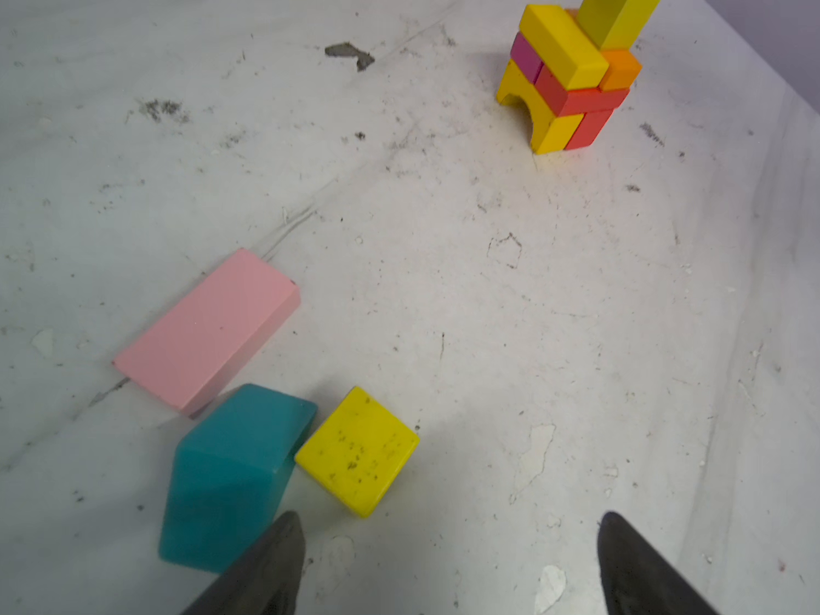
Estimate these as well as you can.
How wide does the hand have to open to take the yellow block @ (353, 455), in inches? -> 1.1 in
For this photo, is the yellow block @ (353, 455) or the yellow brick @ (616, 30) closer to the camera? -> the yellow block
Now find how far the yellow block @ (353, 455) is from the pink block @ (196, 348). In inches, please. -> 2.8 in
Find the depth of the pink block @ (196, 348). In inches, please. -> 5.3 in
